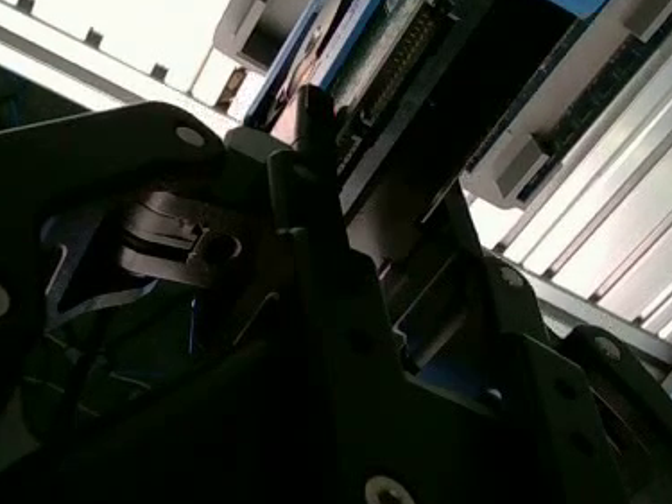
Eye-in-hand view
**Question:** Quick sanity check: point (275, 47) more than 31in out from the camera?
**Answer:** nope

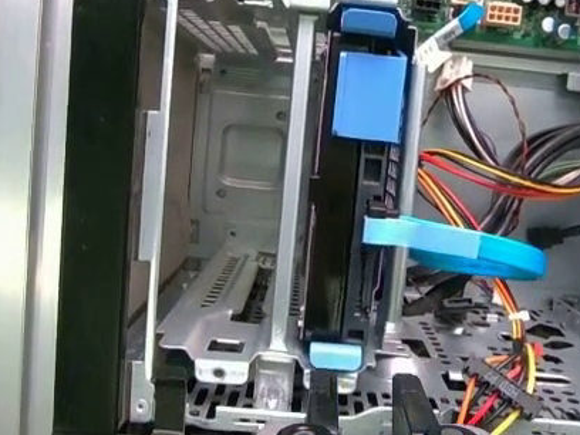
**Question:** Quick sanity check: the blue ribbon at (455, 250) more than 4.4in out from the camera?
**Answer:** yep

